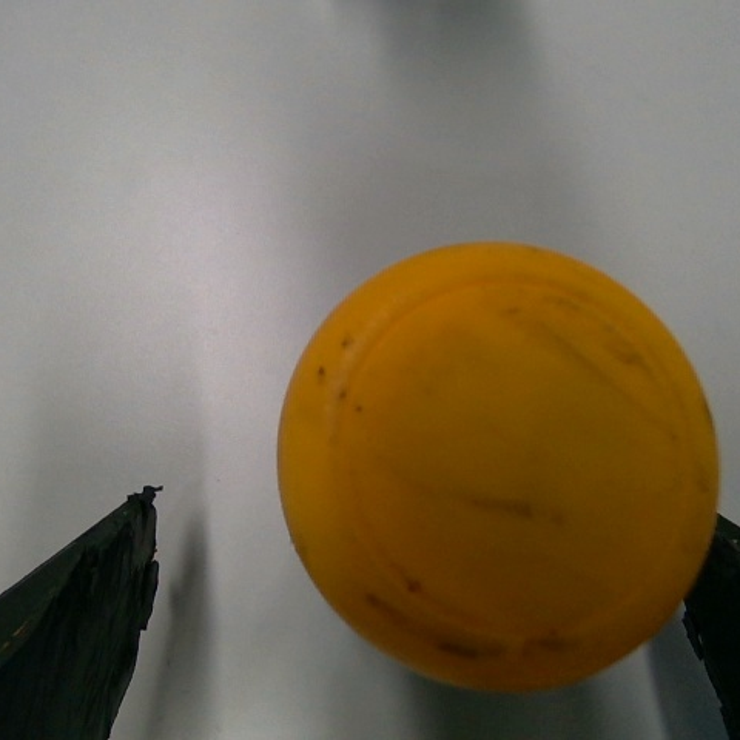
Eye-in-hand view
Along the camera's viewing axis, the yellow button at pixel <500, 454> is 5.9 cm out.
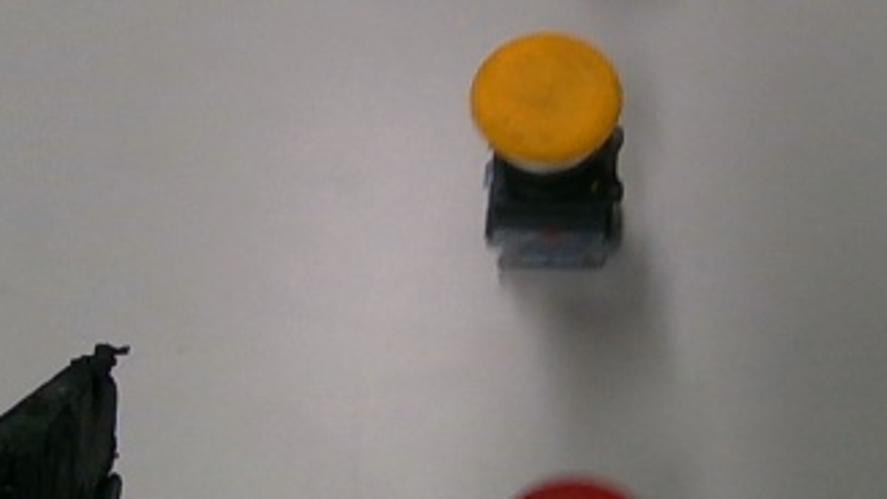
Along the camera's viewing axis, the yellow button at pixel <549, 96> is 26.6 cm out.
